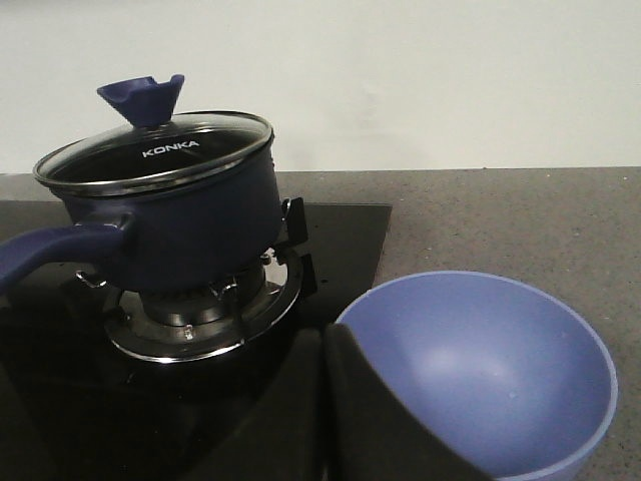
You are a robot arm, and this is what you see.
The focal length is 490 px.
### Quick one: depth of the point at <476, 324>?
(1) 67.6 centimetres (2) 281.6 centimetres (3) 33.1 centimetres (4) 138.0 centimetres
(3)

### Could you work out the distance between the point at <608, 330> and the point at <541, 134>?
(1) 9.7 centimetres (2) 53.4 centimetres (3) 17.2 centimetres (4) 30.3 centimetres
(4)

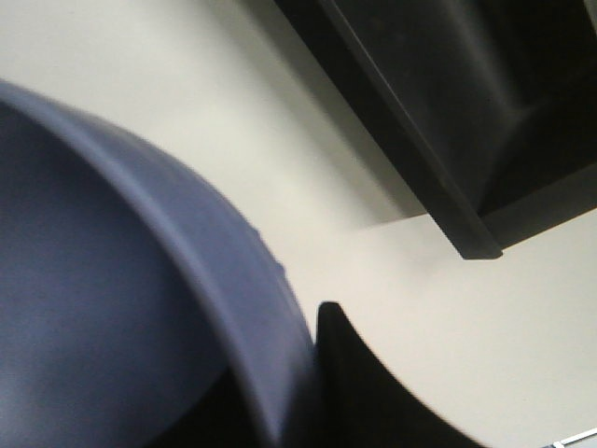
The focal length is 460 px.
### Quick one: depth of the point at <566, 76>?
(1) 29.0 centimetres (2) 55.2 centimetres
(1)

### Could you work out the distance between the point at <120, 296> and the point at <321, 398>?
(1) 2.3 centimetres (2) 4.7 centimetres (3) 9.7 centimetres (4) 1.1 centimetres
(3)

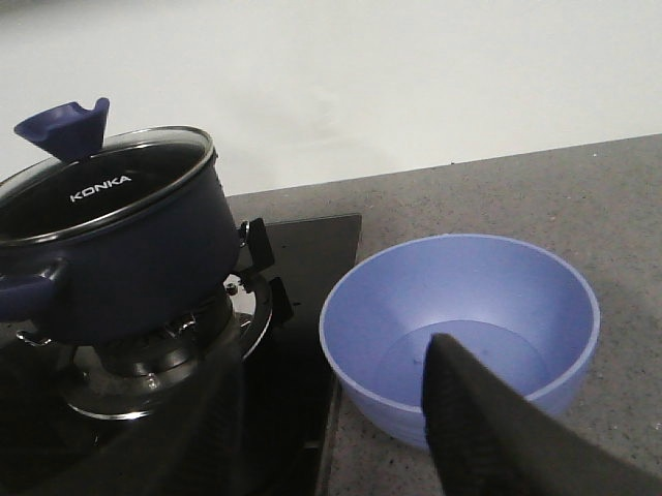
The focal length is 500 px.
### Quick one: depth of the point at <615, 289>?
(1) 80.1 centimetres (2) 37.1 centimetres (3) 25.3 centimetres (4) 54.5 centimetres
(2)

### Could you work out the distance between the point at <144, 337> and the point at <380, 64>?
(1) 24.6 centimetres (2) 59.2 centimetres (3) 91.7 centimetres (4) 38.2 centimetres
(4)

